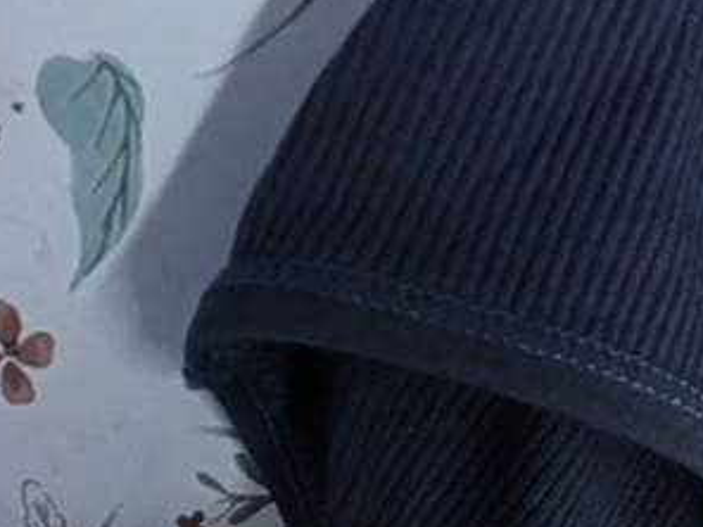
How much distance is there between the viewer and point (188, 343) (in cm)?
9.5

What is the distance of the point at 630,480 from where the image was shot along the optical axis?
0.093 metres

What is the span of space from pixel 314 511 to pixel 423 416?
1.9cm

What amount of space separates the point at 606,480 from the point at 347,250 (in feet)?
0.139

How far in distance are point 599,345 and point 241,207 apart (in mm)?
44

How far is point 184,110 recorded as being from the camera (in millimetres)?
95

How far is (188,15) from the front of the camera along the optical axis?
94 millimetres

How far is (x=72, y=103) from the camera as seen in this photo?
0.307ft

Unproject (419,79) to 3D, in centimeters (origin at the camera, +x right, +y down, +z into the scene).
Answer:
(0.7, -1.9, 8.4)

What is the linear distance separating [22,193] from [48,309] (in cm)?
1.5

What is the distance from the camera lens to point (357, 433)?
0.307 ft

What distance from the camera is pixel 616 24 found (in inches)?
3.30

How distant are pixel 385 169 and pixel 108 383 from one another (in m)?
0.044

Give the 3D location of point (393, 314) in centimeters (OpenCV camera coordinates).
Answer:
(0.4, 0.5, 8.3)

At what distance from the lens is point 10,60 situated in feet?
0.303

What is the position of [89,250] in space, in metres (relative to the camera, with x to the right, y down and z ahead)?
(-0.032, -0.001, 0.095)

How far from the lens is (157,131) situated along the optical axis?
0.311 ft
